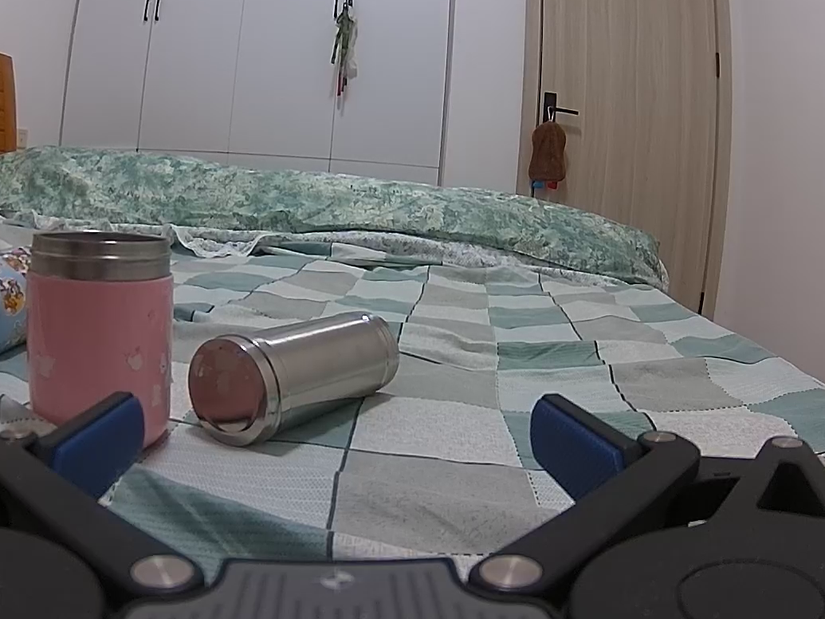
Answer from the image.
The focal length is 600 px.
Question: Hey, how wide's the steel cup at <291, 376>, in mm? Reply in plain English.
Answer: It measures about 59 millimetres.

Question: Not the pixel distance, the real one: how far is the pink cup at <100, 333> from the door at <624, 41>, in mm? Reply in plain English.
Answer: Roughly 2381 millimetres in a straight line.

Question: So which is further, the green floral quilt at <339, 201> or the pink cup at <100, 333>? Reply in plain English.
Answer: The green floral quilt, it's more distant.

